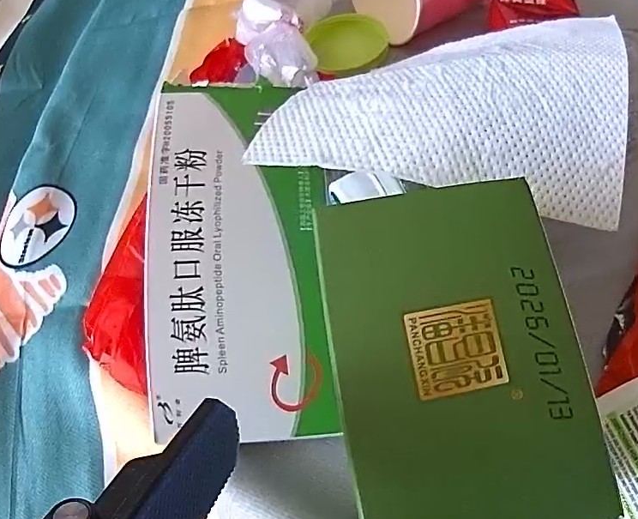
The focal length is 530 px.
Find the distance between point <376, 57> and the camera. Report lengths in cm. 30.2 centimetres
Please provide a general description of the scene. Two boxes lie among assorted items on a cluttered surface, one of them a white and green medicine box and the other a plain green box with a gold emblem. A white paper towel, a round green lid and several red and clear wrappers are nearby, and a colourful patterned fabric is visible on the left. A dark gripper jaw extends into the view from the bottom left.
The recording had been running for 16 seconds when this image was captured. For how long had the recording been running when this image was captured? The recording had been running for 16 seconds.
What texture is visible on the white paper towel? The paper towel has an embossed pattern of small, regularly spaced dimples.
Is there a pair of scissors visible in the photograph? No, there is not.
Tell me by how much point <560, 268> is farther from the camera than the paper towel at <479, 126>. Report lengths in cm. 5.5 centimetres
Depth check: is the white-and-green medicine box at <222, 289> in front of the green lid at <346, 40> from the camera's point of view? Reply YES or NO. YES
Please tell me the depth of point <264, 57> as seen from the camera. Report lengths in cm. 24.7 centimetres
